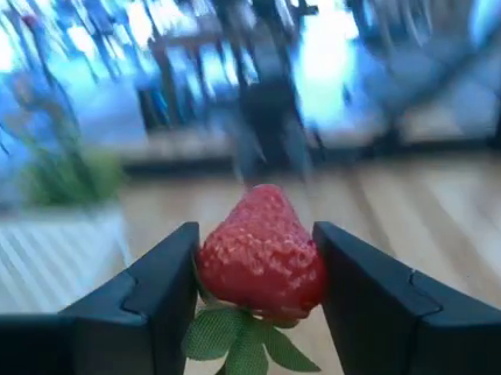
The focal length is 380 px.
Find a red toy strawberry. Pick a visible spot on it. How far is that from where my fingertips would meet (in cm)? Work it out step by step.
Where the fingertips would meet: pixel (262, 239), depth: about 11.0 cm
Red toy strawberry: pixel (260, 262), depth: about 8.3 cm
Forward = object depth - fingertip depth = 8.3 - 11.0 = -2.7 cm
Right of the fingertips: about -0.3 cm
Down from the fingertips: about 0.0 cm
Total distance = sqrt(forward^2 + right^2 + down^2) = sqrt((-2.7)^2 + (-0.3)^2 + 0.0^2) = 2.7 cm
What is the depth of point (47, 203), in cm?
40.8
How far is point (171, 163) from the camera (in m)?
0.668
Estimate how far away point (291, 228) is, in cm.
9.1
